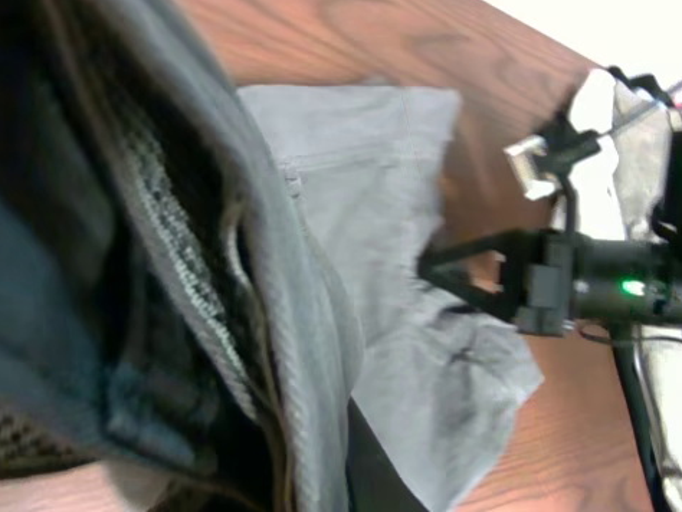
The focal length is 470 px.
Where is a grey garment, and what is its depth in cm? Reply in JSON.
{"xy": [357, 137], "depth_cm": 33.2}
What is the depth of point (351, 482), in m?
0.062
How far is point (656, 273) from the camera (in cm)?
28.1
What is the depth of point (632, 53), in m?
0.663
